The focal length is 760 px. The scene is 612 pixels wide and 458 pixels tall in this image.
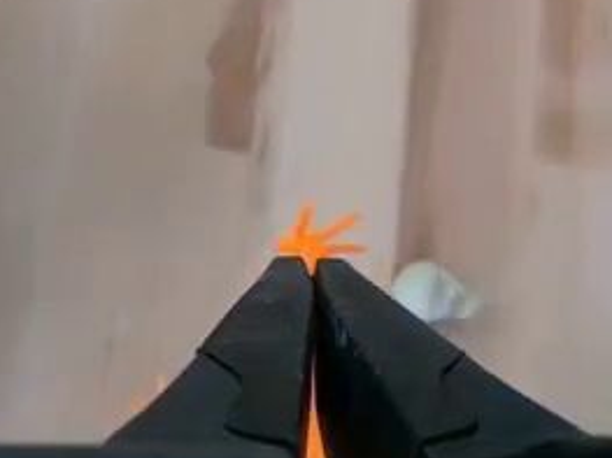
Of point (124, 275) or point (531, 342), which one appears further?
point (531, 342)

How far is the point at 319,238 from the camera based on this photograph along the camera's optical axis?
201mm

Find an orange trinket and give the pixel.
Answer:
(310, 235)

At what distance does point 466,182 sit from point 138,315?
3.95 inches

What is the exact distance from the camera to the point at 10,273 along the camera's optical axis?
17.0 cm

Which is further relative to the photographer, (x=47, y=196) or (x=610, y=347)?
(x=610, y=347)

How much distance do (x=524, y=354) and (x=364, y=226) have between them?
6.1cm

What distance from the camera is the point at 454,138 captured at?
0.219 metres

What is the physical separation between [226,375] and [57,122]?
4.90 inches

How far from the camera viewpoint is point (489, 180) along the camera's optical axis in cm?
22.3

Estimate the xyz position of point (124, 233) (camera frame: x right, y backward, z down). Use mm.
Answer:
(-44, -181, 1)

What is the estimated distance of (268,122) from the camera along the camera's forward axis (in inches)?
7.78

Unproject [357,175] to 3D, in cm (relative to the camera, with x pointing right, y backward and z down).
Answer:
(1.4, -20.6, -1.5)

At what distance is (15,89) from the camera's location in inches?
6.81

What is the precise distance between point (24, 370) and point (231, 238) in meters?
0.058

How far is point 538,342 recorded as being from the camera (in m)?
0.225

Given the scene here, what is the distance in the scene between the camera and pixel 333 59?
20.6cm

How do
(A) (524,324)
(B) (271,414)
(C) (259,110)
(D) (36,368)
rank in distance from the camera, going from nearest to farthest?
(B) (271,414), (D) (36,368), (C) (259,110), (A) (524,324)
